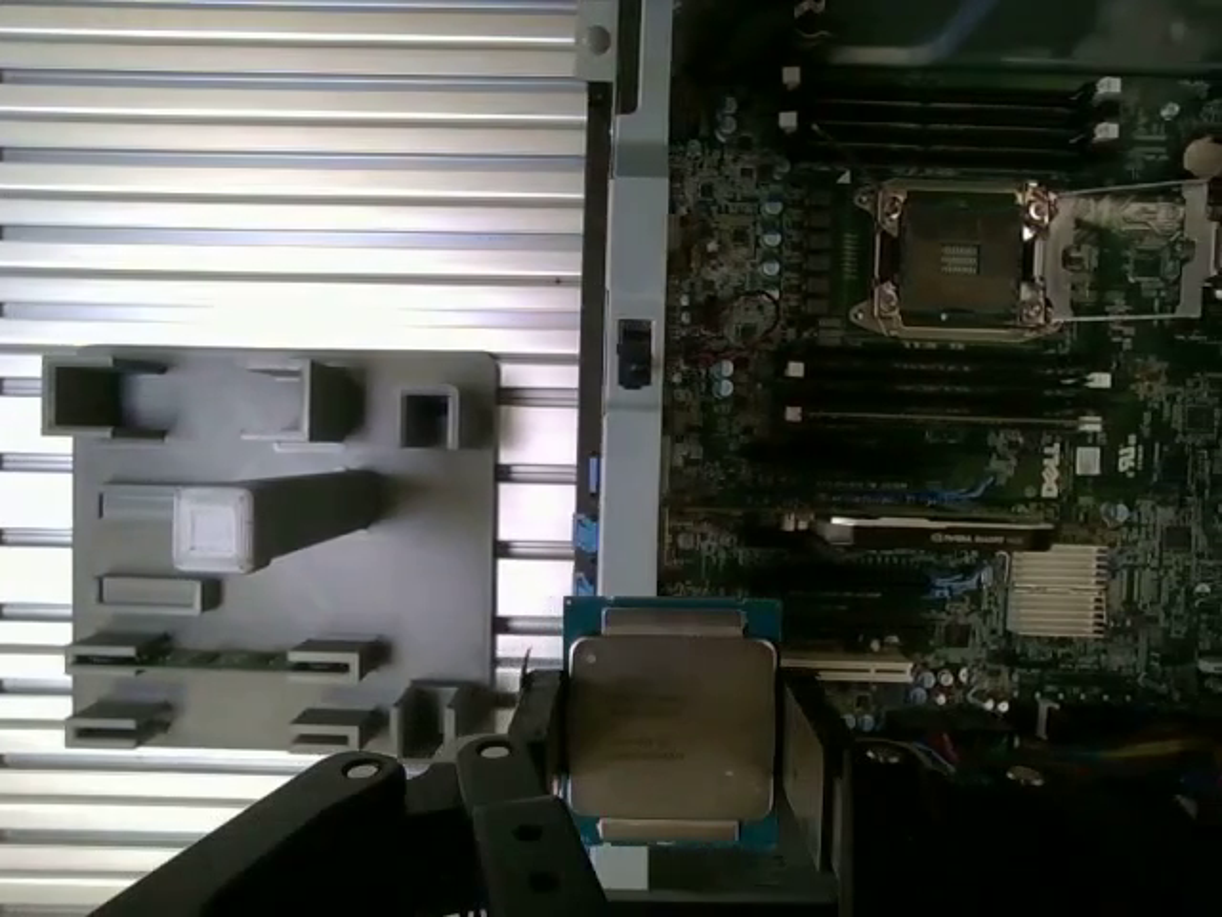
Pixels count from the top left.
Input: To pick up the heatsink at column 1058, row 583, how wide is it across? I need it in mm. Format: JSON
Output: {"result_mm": 48}
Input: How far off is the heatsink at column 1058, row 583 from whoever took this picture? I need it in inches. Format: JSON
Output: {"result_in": 14.3}
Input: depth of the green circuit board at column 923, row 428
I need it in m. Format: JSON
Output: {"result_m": 0.365}
